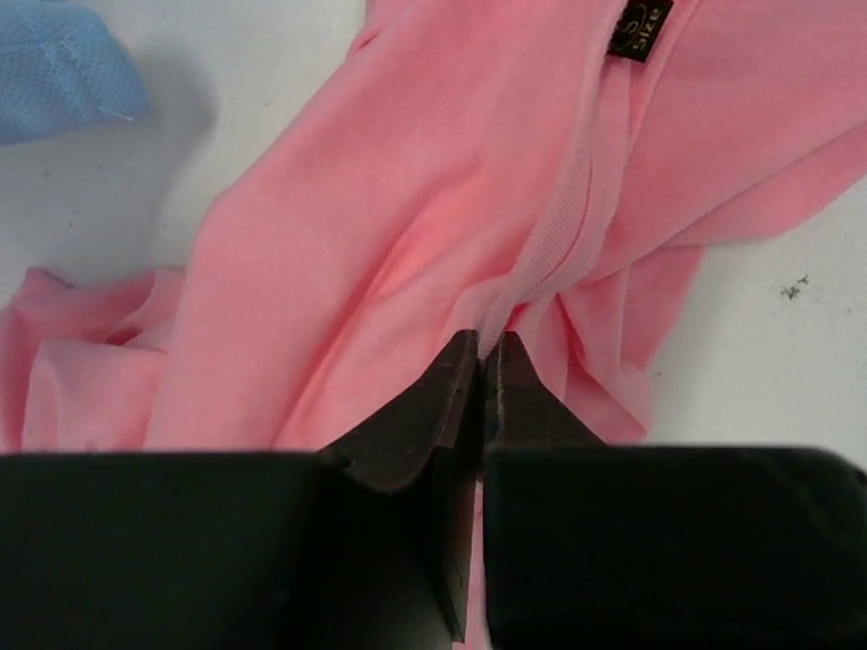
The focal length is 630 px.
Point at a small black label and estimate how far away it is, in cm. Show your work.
Pixel: (639, 24)
Endpoints: (621, 18), (657, 35)
Apparent size = √((657 - 621)² + (35 - 18)²) = 40 px
Physical size ≈ 1.1 cm
Distance from the camera = focal length · physical size / apparent size = 630 · 1.1 / 40 = 17.3 cm
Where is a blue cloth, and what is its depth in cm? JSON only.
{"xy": [62, 72], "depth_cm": 16.3}
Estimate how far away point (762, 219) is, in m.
0.19
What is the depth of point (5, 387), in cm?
22.4
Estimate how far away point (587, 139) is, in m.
0.17
